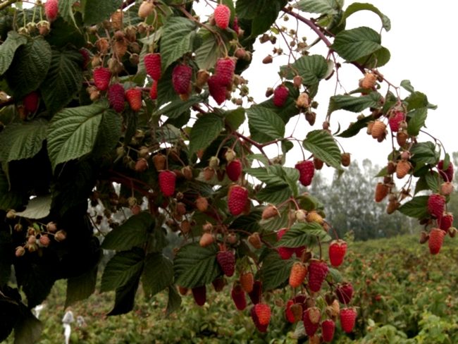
From the lens, the ripe red raspberry near [317, 274] is about 877 mm away.
At its longest, the ripe red raspberry near [317, 274] measures roughly 27 mm.
In camera coordinates, the green leaf near [75, 132] has a depth of 896 mm.
